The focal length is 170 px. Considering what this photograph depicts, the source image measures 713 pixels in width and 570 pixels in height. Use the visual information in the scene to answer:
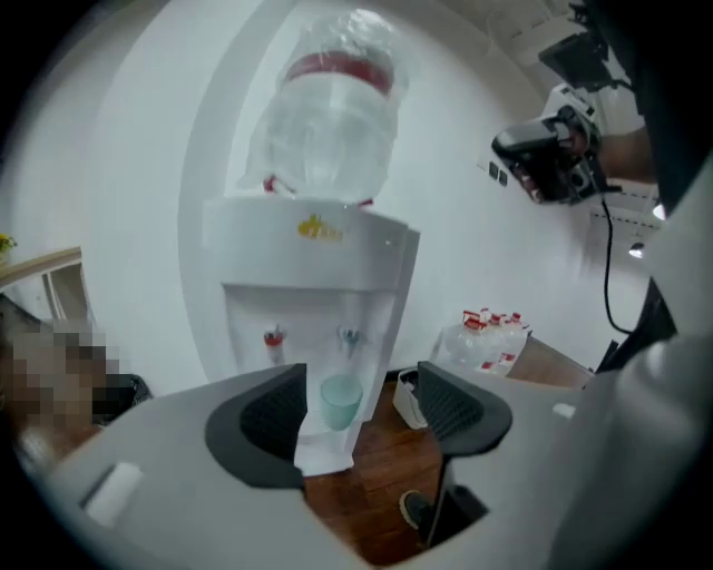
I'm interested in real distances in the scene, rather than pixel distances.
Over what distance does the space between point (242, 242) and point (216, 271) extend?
0.052m

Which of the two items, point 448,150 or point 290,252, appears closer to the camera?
point 290,252

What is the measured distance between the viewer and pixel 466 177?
2.468 ft

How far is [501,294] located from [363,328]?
1349 millimetres

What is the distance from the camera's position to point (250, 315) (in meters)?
0.209

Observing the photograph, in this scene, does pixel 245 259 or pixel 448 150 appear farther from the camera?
pixel 448 150

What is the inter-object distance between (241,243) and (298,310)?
117mm

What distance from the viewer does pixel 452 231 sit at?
79.5 cm

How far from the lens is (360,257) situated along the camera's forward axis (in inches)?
8.64

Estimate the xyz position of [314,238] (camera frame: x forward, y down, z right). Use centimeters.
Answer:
(19.2, -5.3, -5.3)

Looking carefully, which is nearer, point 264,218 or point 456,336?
point 264,218

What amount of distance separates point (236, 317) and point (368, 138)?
340mm

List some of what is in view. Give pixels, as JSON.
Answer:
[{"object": "pale green cup", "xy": [342, 401]}, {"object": "red tap", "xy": [272, 338]}, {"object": "blue tap", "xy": [349, 334]}]

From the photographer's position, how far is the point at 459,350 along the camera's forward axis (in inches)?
32.62

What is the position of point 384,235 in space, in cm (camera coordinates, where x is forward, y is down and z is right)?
(22.2, -6.5, 3.5)

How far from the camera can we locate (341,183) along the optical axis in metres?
0.247

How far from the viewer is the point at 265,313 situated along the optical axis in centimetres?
21.7

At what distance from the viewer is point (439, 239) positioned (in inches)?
30.68
